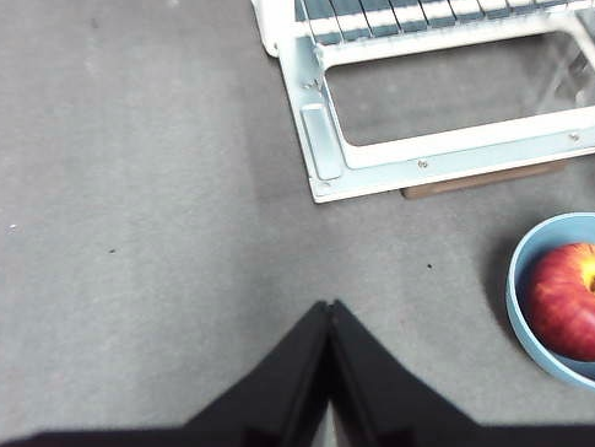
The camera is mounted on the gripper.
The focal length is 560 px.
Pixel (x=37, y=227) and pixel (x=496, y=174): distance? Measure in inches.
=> roughly 14.1 in
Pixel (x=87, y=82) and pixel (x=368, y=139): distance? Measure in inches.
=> roughly 9.9 in
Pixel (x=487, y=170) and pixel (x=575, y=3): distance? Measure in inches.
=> roughly 7.8 in
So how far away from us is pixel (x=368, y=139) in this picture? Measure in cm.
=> Looks like 46.8 cm.
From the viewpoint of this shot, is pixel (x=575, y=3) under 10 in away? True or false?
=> False.
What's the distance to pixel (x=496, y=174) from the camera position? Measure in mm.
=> Roughly 442 mm.
